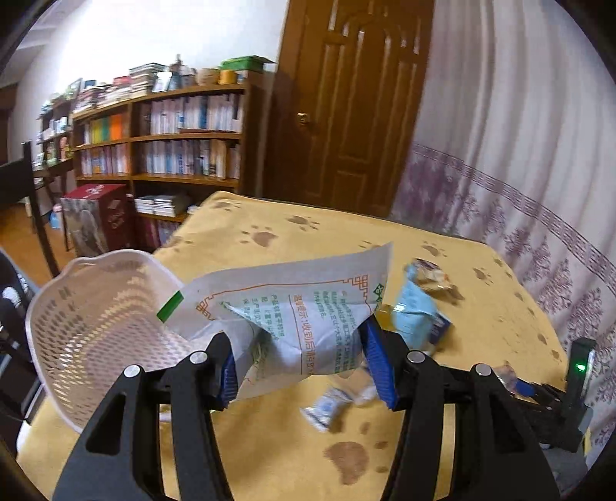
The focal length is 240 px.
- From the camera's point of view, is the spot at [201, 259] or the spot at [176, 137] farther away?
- the spot at [176, 137]
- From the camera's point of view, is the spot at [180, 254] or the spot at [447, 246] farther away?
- the spot at [447, 246]
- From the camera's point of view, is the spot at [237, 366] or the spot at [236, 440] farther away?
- the spot at [236, 440]
